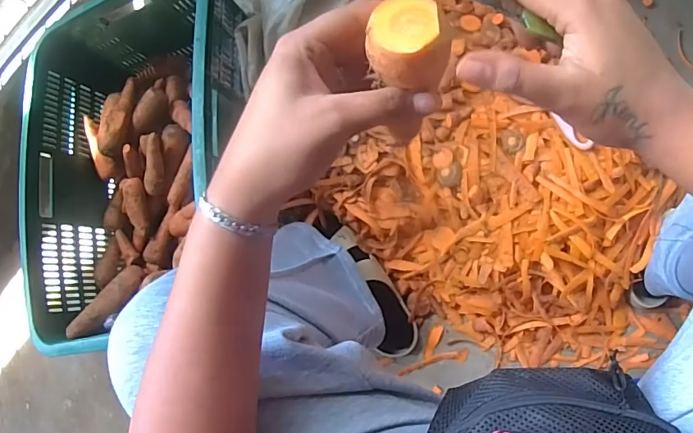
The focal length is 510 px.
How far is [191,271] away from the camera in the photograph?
0.897 ft

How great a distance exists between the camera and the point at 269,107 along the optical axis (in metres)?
0.256

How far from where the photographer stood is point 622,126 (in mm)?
225

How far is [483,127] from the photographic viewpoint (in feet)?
2.077

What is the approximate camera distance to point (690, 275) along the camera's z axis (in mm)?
499

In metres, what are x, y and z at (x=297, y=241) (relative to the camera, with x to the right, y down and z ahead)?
(-0.061, 0.030, 0.625)

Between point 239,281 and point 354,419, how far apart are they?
0.583 ft

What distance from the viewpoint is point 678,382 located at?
0.334m

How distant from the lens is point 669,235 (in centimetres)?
55.2

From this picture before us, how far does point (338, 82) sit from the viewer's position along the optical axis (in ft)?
0.979

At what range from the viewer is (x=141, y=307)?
0.377 metres

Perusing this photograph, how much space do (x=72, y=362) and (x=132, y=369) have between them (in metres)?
0.766

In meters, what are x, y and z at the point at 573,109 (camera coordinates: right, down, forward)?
(0.107, -0.054, 0.223)

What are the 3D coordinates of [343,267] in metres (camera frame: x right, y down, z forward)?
(-0.003, 0.065, 0.644)

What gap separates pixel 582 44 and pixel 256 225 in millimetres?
194

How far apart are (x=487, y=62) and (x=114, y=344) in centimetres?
34.1
